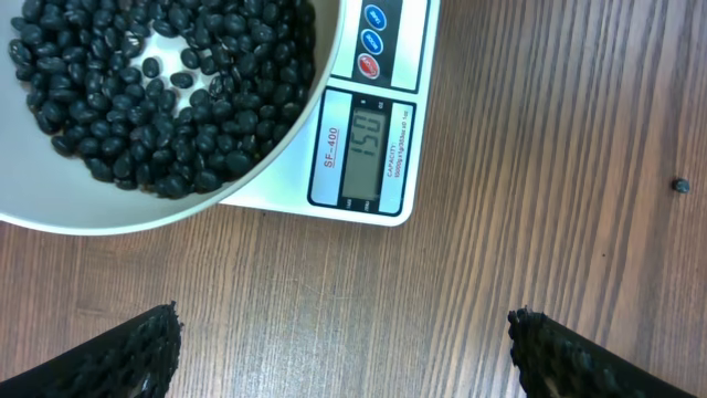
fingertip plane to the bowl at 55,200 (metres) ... 0.05
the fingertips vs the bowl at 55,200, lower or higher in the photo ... lower
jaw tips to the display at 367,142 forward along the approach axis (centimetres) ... 13
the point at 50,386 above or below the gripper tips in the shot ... below
